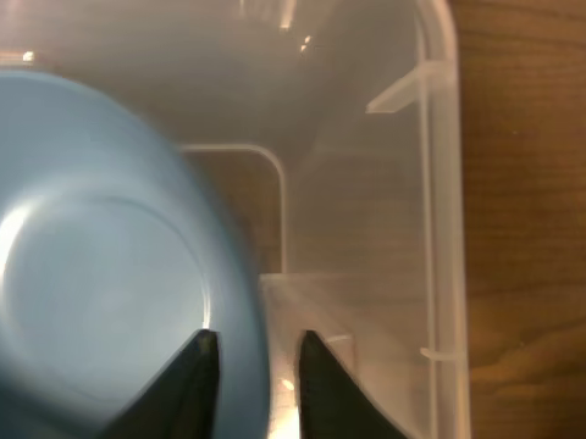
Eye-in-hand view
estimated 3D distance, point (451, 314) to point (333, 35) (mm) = 167
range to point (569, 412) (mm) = 235
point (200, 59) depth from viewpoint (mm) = 211
